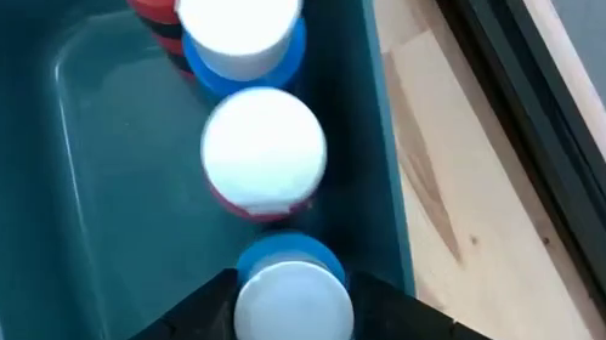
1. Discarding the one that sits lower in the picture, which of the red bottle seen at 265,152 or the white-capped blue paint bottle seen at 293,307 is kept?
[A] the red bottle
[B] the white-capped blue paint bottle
A
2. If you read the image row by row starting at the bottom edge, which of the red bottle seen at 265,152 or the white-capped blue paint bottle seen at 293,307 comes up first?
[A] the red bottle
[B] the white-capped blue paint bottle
B
